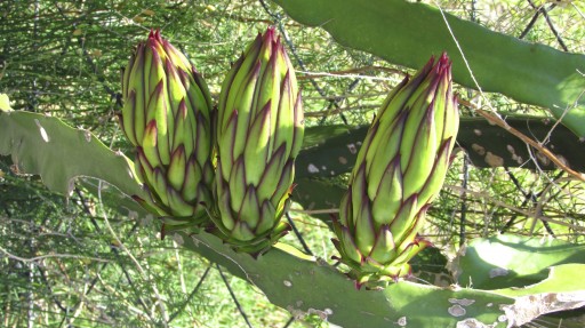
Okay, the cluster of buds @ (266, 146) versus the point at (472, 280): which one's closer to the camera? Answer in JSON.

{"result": "cluster of buds @ (266, 146)"}

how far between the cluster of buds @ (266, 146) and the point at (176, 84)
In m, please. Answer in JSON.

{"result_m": 0.051}

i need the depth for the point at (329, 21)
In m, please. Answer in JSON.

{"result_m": 0.670}

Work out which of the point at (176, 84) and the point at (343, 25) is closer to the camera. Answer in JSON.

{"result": "point at (176, 84)"}

